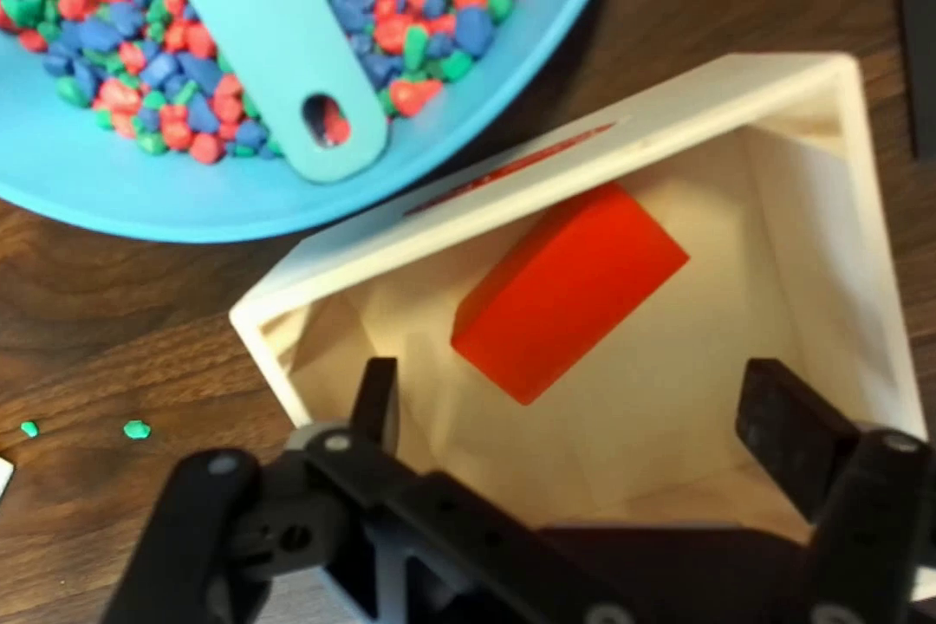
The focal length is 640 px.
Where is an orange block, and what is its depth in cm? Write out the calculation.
Position in the image: (594, 258)
Opposite edges: (477, 367), (644, 211)
Apparent span = sqrt((644 - 477)^2 + (367 - 211)^2) = 229 px
Physical span ≈ 5.7 cm
Depth = focal length * physical span / apparent span = 640 * 5.7 / 229 = 15.9 cm
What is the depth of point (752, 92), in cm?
11.2
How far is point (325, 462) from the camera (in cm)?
10.9
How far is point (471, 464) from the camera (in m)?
0.22
